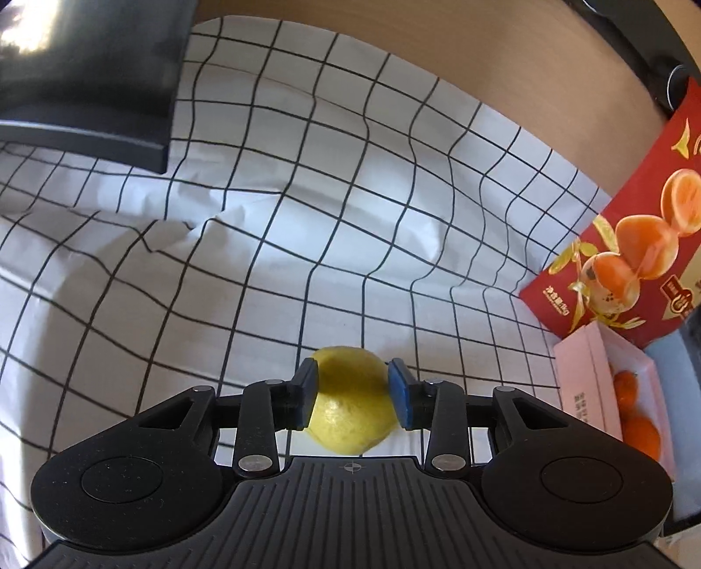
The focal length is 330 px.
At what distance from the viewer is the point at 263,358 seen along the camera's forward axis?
20.8 cm

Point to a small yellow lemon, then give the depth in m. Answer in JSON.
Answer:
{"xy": [351, 412], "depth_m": 0.137}

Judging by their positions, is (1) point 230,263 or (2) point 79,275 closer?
(2) point 79,275

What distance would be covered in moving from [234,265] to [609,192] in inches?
16.46

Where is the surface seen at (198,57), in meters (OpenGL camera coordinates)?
(-0.120, 0.184, -0.191)

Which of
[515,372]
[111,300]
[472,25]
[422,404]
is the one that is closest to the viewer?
[422,404]

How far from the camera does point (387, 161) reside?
24.2 cm

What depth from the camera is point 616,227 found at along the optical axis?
0.826 ft

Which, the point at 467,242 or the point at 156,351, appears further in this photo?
the point at 467,242

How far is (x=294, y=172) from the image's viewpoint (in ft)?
0.811

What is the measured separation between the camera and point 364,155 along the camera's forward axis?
0.236m

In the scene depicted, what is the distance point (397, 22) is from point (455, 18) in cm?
4.9

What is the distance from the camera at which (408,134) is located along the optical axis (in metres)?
0.274

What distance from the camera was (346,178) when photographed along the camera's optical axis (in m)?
0.247

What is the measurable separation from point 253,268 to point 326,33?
200 mm

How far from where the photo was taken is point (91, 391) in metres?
0.134

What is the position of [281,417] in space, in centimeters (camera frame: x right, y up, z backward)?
(-2.2, -4.2, -9.9)

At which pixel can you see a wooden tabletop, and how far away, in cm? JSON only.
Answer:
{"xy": [482, 53], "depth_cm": 20.9}

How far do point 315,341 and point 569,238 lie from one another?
1.093ft
